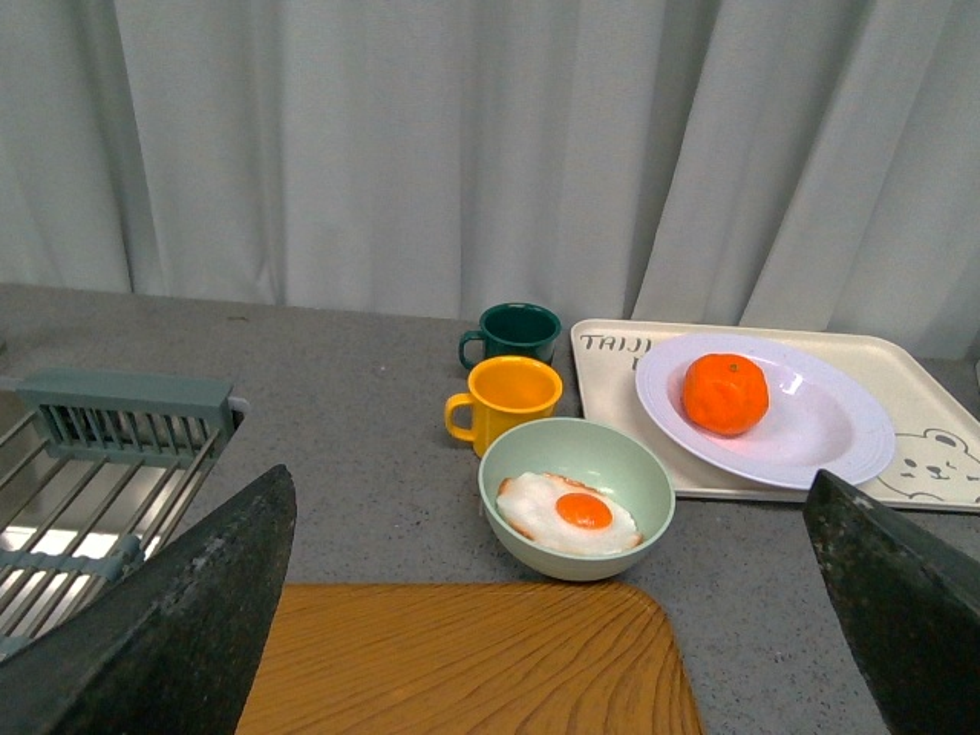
(1) Give the along-axis distance from the fingertip plane to the wooden board at (x=536, y=657). Roughly is fine. Write numbers in words.
Solution: fifteen centimetres
(2) wrist cam says up or down from the gripper axis for the wooden board at (x=536, y=657)?
Solution: down
